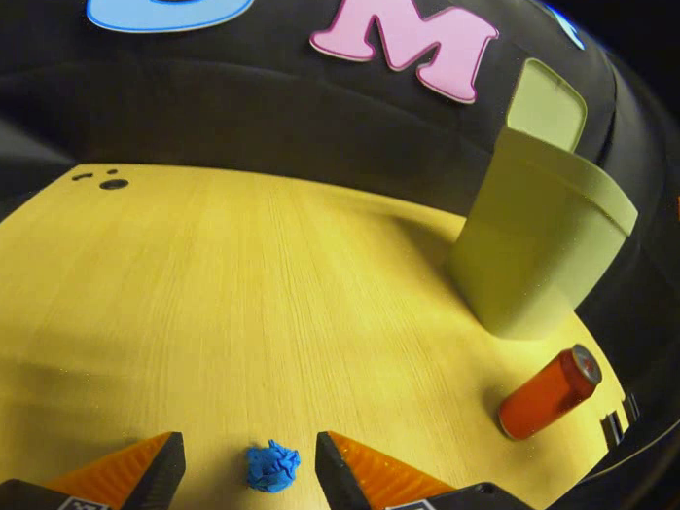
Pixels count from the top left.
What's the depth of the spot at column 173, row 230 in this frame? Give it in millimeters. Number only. 347
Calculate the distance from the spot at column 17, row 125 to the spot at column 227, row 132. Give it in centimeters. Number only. 43.1
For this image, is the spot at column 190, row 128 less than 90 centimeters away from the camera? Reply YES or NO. YES
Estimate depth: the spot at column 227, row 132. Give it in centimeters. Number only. 50.5
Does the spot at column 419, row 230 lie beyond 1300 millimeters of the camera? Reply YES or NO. NO
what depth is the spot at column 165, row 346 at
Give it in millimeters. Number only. 202
